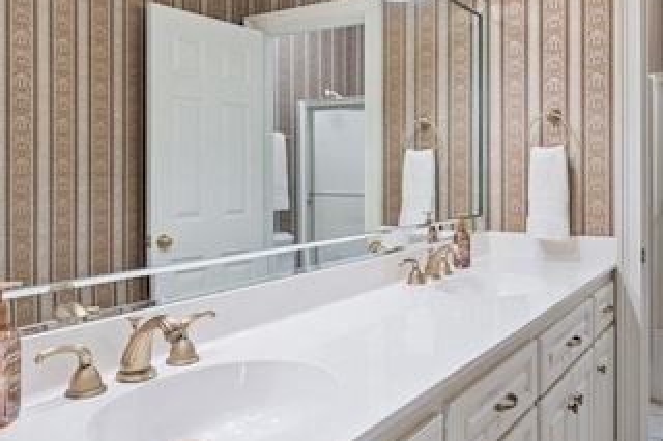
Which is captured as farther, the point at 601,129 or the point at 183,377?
the point at 601,129

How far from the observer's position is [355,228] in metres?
1.81

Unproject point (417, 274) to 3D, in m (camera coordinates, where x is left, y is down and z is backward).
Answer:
(-0.28, 0.17, -1.92)

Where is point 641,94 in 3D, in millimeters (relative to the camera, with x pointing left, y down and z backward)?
(-1141, -465, -2096)

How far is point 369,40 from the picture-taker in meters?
1.83

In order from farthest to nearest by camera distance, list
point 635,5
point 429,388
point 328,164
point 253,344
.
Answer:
point 635,5, point 328,164, point 253,344, point 429,388

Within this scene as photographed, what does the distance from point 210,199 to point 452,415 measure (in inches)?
26.5

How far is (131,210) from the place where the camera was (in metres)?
1.17

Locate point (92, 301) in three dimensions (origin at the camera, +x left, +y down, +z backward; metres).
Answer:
(0.42, 0.14, -1.13)

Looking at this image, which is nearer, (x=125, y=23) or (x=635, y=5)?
(x=125, y=23)

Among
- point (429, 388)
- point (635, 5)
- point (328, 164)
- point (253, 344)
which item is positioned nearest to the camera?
point (429, 388)

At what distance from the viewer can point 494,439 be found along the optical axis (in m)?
1.22

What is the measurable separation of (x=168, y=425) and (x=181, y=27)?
756 millimetres

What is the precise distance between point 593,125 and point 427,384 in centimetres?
161

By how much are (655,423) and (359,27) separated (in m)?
2.30

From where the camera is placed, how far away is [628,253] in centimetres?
216

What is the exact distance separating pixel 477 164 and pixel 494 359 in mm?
1350

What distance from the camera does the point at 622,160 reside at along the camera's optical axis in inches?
84.3

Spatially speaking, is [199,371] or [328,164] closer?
[199,371]

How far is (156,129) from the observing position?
1195 mm

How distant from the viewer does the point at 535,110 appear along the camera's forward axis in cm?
234

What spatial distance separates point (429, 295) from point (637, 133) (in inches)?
41.1

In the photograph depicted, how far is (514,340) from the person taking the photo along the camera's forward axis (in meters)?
1.29
